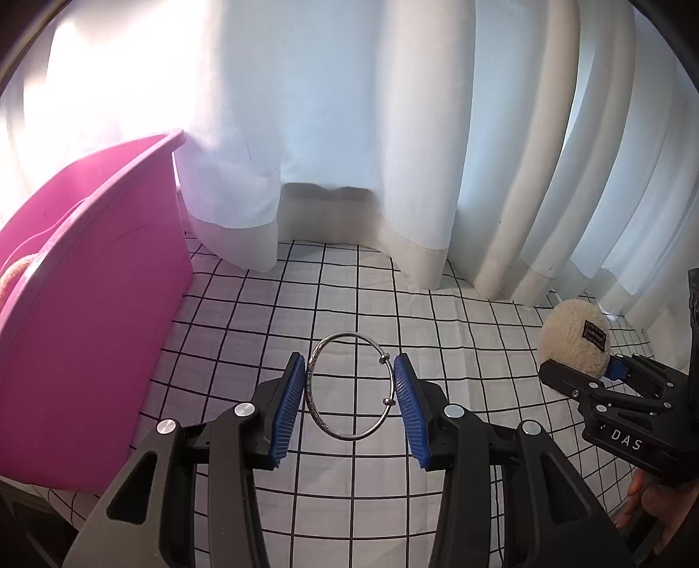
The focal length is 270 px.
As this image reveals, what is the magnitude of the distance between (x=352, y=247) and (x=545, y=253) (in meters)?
0.267

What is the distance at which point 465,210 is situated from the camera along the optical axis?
0.321 metres

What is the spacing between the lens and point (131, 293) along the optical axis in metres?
0.172

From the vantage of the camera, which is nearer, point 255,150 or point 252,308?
point 255,150

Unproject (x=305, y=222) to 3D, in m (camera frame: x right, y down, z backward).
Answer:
(-0.062, -0.097, -0.360)

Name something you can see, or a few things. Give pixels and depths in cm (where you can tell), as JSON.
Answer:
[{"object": "silver bangle", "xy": [350, 385]}, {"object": "checked cloth", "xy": [350, 284], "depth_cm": 33.2}, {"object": "pink bin", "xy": [88, 284]}]

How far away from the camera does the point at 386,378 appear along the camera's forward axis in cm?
25.3

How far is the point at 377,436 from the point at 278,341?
13.7 centimetres

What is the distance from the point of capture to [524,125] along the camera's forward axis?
0.185 meters

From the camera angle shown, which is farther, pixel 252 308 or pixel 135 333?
pixel 252 308

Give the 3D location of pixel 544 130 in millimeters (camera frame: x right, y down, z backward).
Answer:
(181, -151, -166)

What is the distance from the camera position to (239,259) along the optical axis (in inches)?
12.62

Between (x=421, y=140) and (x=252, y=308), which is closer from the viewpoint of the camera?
(x=421, y=140)

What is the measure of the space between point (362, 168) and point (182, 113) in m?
0.221

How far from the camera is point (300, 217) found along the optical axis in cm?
35.6

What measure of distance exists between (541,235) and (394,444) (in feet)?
0.953

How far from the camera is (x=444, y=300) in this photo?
0.332 metres

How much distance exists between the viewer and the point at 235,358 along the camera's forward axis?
0.248 meters
